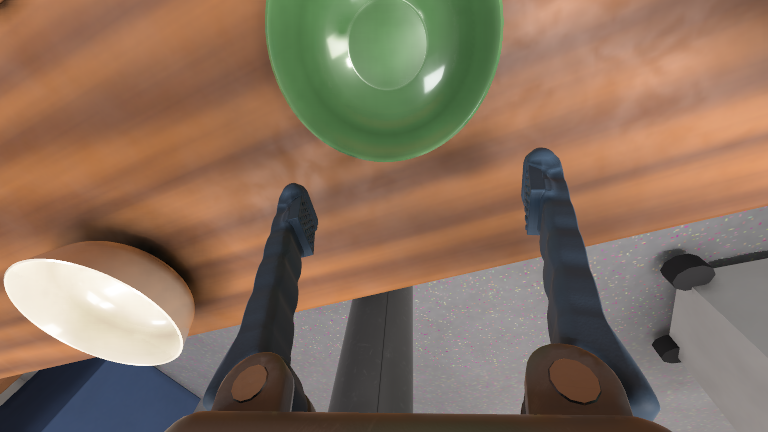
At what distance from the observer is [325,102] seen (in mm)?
174

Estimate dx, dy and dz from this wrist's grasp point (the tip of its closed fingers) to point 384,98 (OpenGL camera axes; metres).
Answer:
(-0.016, 0.060, -0.010)

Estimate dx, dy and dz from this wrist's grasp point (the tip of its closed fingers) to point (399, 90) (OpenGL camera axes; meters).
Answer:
(-0.006, 0.064, -0.008)

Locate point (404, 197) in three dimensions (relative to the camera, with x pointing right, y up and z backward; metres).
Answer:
(0.017, 0.015, -0.235)

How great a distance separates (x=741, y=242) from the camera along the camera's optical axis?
1165mm

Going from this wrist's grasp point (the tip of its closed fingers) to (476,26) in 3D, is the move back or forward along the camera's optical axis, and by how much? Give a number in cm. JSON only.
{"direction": "back", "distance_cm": 3.2}

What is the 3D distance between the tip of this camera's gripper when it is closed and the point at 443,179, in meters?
0.058

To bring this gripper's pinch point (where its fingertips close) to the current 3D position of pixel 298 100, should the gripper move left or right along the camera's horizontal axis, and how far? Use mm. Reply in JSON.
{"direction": "left", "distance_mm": 62}

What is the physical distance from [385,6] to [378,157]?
3.29 inches

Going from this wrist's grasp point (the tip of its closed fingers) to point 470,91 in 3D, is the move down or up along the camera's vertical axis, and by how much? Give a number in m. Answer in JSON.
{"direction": "up", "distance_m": 0.049}

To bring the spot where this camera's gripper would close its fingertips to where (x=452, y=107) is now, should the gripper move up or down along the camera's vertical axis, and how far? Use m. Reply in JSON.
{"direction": "up", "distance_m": 0.045}

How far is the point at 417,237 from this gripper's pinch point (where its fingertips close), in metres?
0.090

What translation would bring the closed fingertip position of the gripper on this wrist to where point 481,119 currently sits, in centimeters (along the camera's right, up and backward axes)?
(5.0, 5.0, -2.1)

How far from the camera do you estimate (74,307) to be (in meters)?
0.298

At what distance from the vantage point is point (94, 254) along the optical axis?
237 mm

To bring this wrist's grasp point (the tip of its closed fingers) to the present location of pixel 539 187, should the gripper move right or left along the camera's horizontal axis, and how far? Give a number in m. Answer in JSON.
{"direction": "right", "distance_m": 0.052}

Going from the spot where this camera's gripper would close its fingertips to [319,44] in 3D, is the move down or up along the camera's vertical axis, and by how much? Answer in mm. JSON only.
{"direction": "up", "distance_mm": 83}

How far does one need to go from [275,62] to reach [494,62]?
105mm

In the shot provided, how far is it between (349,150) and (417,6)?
0.087 m

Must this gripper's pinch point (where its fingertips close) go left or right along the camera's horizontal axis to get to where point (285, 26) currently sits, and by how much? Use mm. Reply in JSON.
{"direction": "left", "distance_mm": 65}
